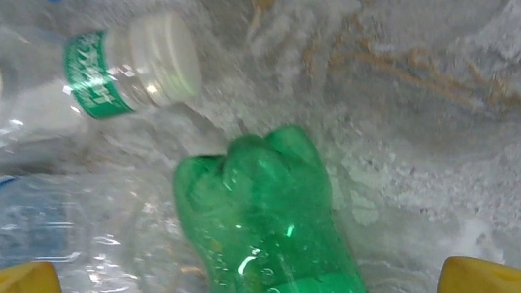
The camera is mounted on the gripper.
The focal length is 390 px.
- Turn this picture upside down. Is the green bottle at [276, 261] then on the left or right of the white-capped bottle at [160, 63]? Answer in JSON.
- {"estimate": "left"}
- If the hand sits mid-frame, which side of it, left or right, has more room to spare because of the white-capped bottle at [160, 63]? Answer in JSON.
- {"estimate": "right"}
